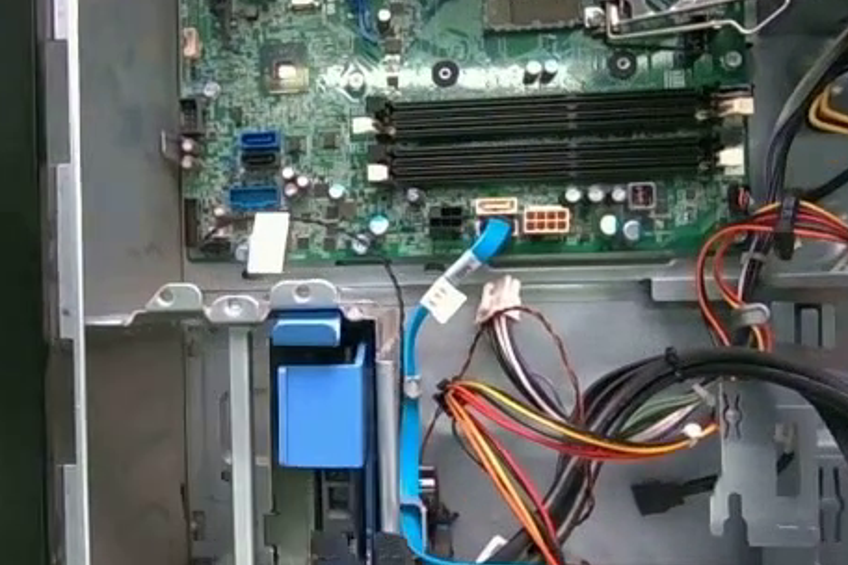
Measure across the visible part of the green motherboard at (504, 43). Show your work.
Actual span: about 24.2 cm
Edges: (183, 43), (744, 43)
Span in the image = 744 - 183 = 561 px
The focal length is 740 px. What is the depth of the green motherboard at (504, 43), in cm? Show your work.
Distance = focal length * actual span / span in the image = 740 * 24.2 / 561 = 31.9 cm
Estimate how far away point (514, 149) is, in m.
0.31
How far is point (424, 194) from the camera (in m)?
0.32
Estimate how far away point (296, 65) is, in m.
0.33
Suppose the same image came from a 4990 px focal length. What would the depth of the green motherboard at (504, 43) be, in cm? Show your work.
Distance = focal length * actual span / span in the image = 4990 * 24.2 / 561 = 215.3 cm
